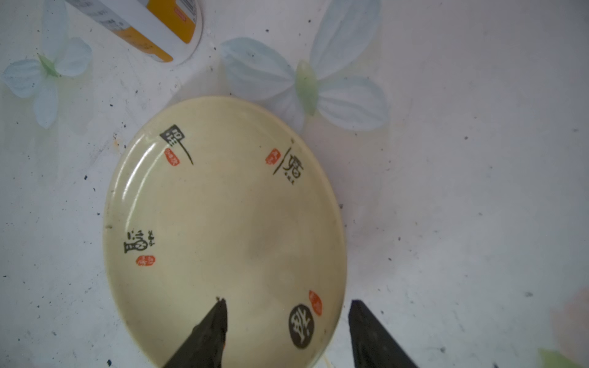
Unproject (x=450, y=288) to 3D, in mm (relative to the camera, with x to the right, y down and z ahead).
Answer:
(90, 48, 114)

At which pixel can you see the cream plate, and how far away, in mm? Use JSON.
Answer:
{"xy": [223, 223], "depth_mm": 129}

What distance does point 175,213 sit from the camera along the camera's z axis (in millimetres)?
135

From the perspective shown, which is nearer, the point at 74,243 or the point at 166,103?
the point at 166,103

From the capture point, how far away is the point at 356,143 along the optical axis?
123mm

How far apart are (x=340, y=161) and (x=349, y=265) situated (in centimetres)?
6.0

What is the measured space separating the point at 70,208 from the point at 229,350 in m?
0.192

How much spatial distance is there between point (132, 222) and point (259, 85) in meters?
0.120

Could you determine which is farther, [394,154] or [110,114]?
[110,114]

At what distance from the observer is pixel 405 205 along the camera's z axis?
4.63 inches

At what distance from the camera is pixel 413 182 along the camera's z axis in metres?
0.116

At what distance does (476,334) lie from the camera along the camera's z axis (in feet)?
0.366

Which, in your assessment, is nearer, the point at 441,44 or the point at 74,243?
the point at 441,44

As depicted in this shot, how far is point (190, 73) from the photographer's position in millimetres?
149

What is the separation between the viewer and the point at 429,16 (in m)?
0.111

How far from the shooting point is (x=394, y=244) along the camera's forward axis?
0.120 meters

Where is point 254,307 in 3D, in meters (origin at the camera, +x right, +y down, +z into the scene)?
(-0.020, 0.062, 0.122)

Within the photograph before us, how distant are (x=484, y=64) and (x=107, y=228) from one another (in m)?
0.233
